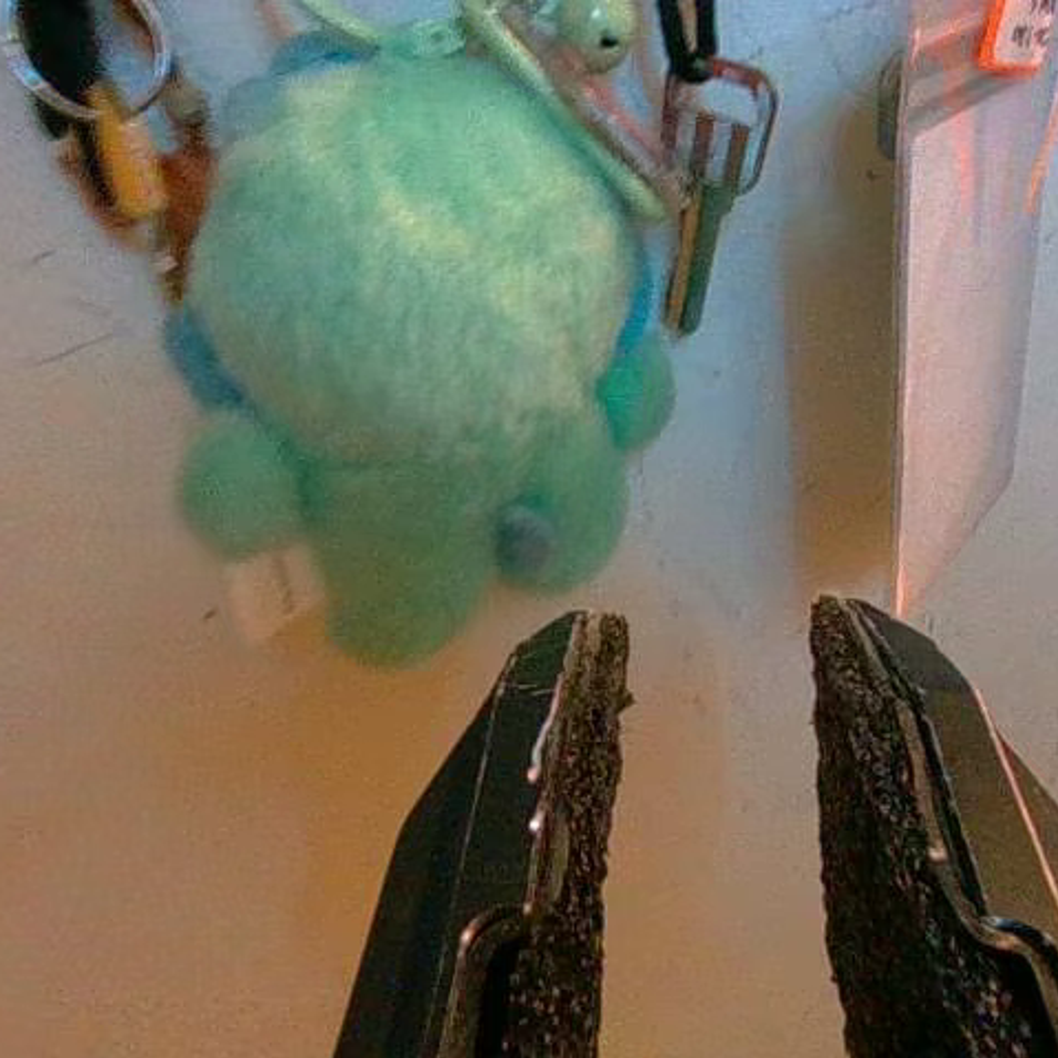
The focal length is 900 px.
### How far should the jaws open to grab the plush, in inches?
3.0 in.

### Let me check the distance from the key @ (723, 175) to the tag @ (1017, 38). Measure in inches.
1.8 in.

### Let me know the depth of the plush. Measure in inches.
4.5 in.

